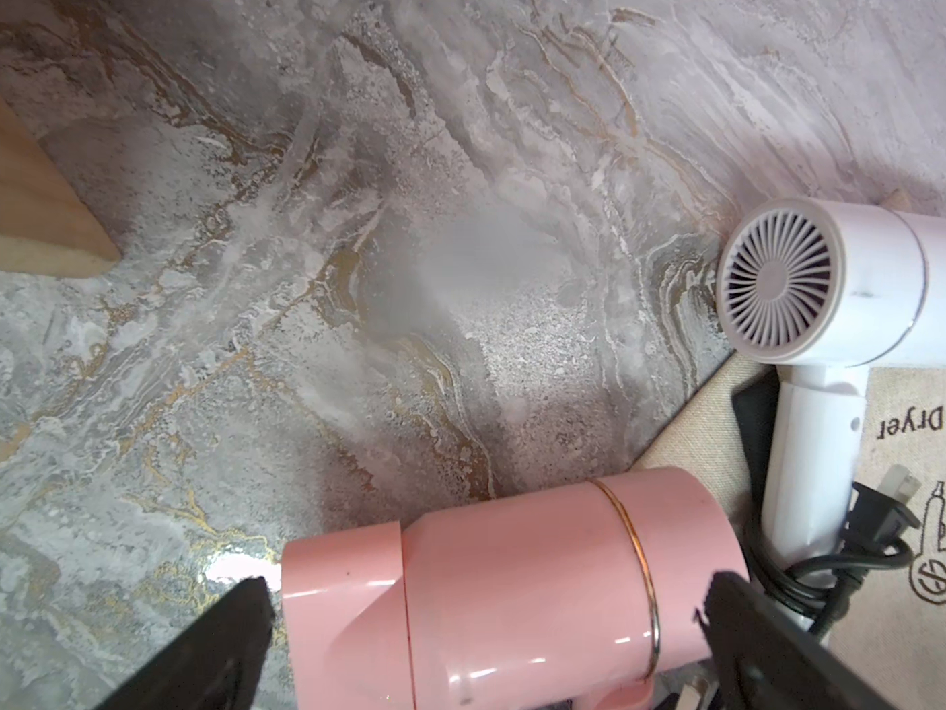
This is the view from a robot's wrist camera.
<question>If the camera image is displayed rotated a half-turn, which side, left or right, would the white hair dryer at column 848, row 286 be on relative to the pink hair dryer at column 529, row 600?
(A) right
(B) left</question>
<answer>B</answer>
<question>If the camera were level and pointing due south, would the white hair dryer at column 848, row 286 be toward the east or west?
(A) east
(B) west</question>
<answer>B</answer>
